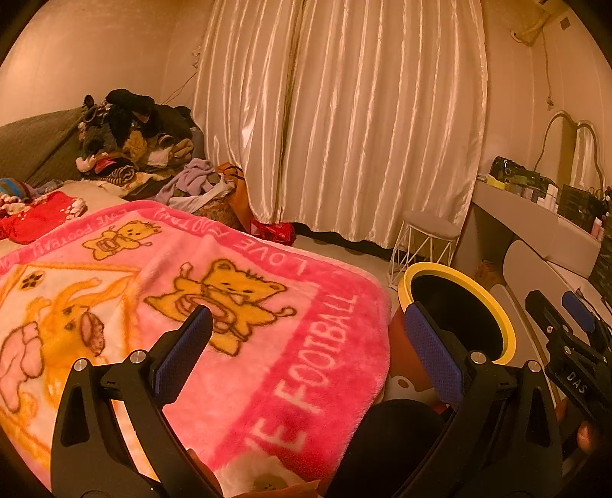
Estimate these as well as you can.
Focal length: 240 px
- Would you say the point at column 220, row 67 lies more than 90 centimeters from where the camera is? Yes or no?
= yes
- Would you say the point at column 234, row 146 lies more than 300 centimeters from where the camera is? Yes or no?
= no
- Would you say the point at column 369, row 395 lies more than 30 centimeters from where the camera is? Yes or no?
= no
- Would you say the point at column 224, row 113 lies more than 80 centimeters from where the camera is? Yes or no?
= yes
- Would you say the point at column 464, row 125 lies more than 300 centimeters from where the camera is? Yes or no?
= no
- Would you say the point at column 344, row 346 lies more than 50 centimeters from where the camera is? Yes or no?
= no
